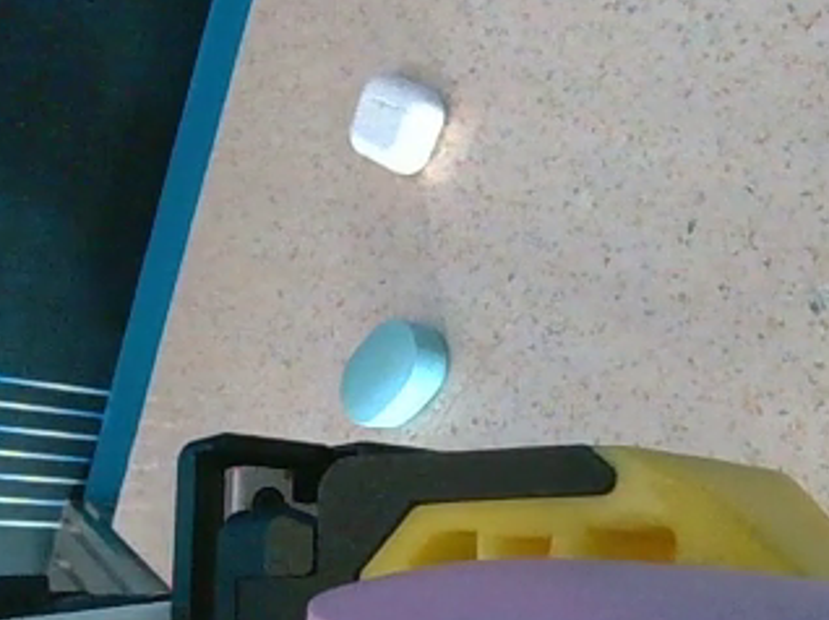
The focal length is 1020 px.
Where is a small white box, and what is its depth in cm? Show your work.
Position in the image: (400, 113)
Endpoints: (383, 165), (411, 81)
Size in pixels = √((411 - 383)² + (165 - 81)²) = 89 px
Actual size ≈ 4.3 cm
Depth = focal length × actual size / size in pixels = 1020 × 4.3 / 89 = 49.3 cm
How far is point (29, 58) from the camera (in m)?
0.67
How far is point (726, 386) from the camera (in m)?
0.38
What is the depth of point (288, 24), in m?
0.63
